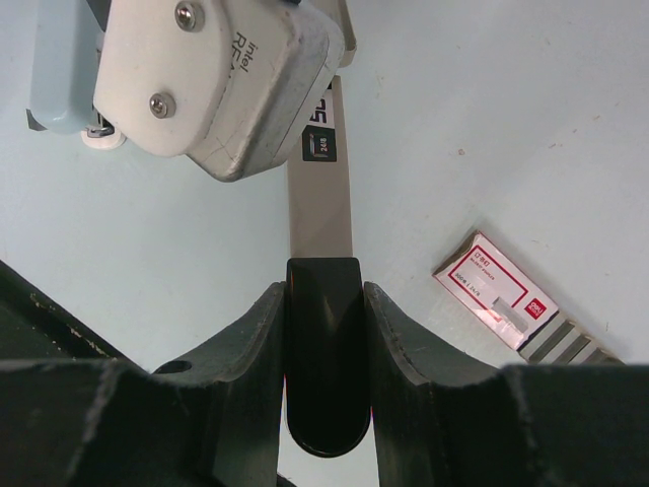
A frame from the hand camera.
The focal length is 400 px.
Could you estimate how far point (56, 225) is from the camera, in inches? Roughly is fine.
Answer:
approximately 11 inches
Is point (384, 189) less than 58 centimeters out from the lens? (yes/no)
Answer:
yes
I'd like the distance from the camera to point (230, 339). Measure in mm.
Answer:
approximately 91 millimeters
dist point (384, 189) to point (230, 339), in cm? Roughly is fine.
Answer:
approximately 19 centimeters
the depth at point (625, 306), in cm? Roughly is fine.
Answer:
approximately 25 centimeters
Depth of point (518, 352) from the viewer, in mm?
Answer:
approximately 253 millimeters
